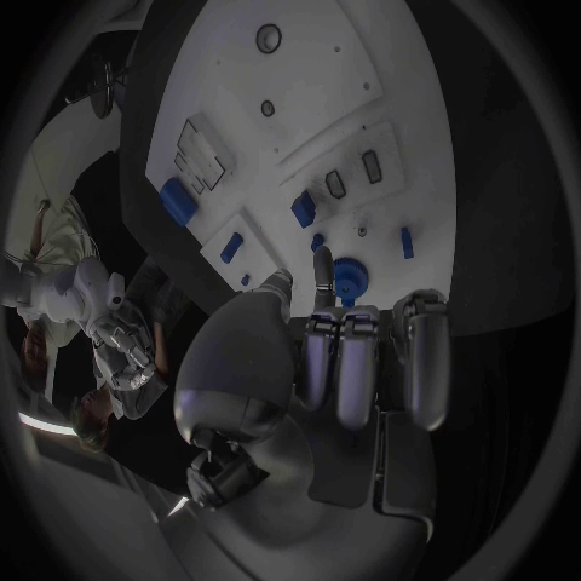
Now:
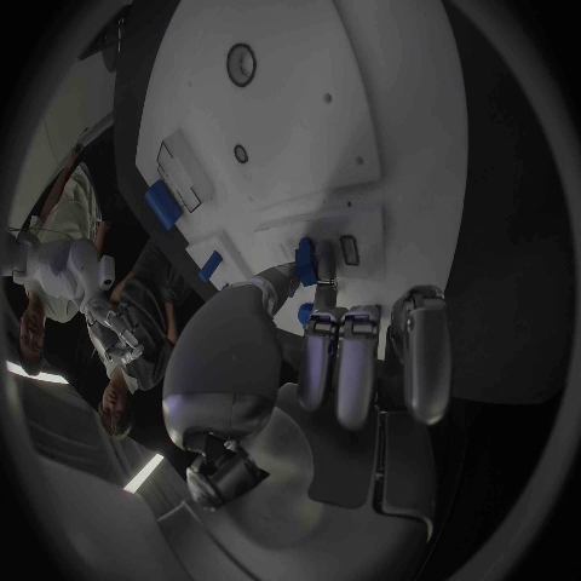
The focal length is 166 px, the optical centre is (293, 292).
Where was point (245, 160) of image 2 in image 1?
[271, 112]
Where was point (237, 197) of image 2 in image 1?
[260, 160]
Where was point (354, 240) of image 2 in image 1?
[374, 154]
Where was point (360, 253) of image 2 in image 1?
[381, 166]
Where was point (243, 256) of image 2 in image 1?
[265, 229]
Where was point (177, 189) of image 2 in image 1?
[196, 172]
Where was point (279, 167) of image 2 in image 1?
[303, 109]
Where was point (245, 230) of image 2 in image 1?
[267, 195]
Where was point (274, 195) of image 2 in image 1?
[299, 137]
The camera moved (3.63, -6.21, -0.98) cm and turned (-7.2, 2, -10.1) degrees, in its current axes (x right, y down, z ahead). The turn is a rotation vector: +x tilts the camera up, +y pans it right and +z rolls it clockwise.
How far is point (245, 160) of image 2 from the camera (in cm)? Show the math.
In image 1: (271, 112)
Lens distortion: too large to triangulate
Estimated depth: about 10.5 cm
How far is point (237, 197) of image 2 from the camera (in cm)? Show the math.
In image 1: (260, 160)
Lens distortion: too large to triangulate
Estimated depth: about 14.8 cm
